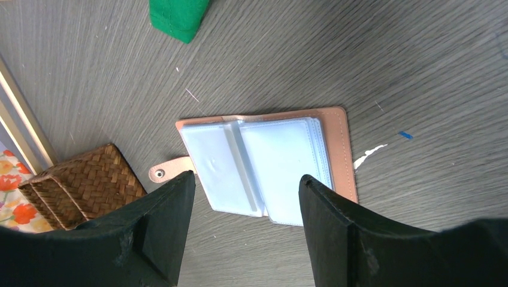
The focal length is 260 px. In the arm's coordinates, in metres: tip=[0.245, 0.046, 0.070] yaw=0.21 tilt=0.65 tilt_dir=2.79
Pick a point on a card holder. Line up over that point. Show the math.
Card holder: at (281, 161)
Spot straight below the gripper: (284, 141)
Error right in the image: about -0.001 m
Error up in the image: about -0.017 m
Image right, in the arm's axes = (cos(yaw), sin(yaw)) = (cos(0.21), sin(0.21)) = (0.978, 0.208)
Image up, in the arm's axes = (-sin(yaw), cos(yaw)) = (-0.208, 0.978)
Move = error right * image right + error up * image up = -0.001 * (0.978, 0.208) + (-0.017) * (-0.208, 0.978) = (0.003, -0.017) m
Target = tip + move = (0.245, 0.046) + (0.003, -0.017) = (0.248, 0.029) m
Distance to move = sqrt(0.003^2 + (-0.017)^2) = 0.017 m
Lined up before the move (within 0.02 m)? 0.017 < 0.02, so yes
